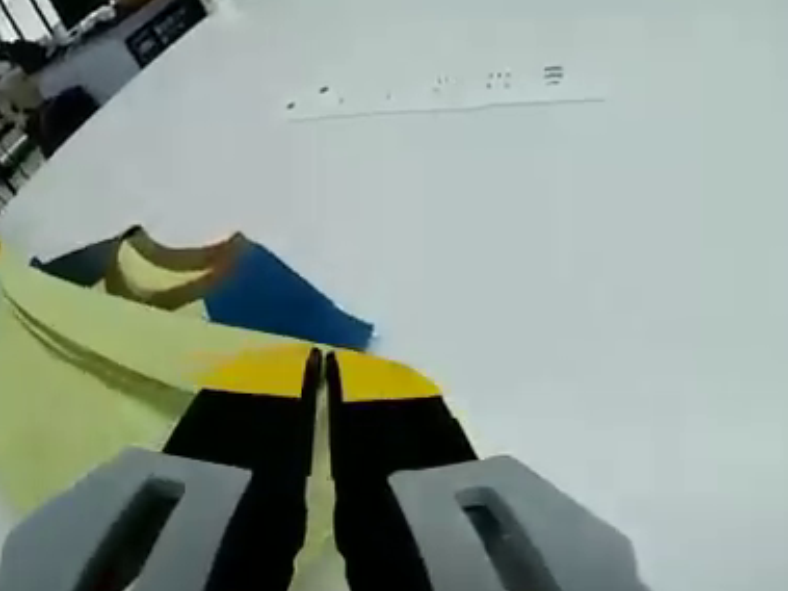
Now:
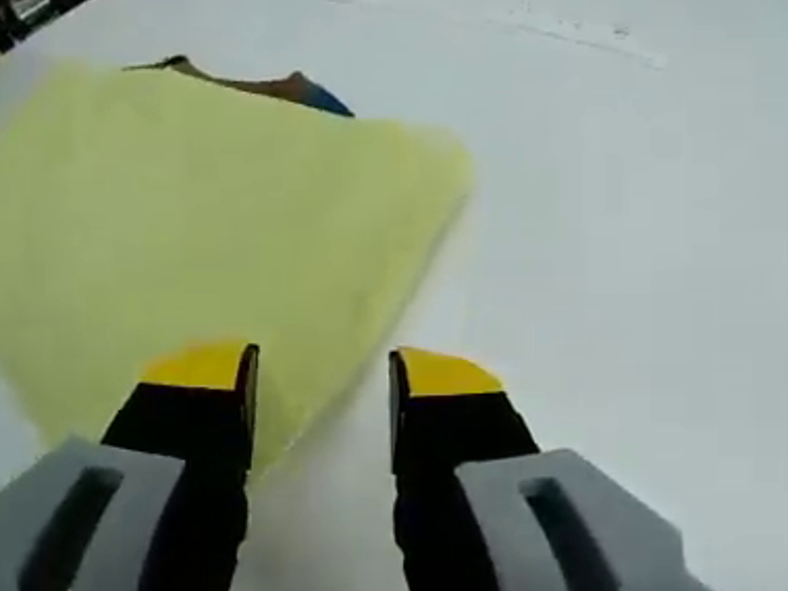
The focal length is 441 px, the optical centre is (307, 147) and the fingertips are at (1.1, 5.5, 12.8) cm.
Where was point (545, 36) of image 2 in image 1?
[480, 110]
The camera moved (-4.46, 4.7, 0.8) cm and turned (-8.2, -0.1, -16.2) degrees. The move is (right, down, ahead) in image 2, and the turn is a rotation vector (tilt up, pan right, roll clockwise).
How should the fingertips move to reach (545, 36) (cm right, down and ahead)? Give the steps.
Match in image 1: (480, 110)
Lens distortion: too large to triangulate
Estimated depth ~ 28.1 cm
Right of the camera ~ 17.4 cm
Down from the camera ~ -8.1 cm
Offset = (right, down, depth) - fingertips = (17.4, -8.1, 28.1) - (1.1, 5.5, 12.8) = (16.3, -13.6, 15.3) cm
Is that point where the fingertips would close? no
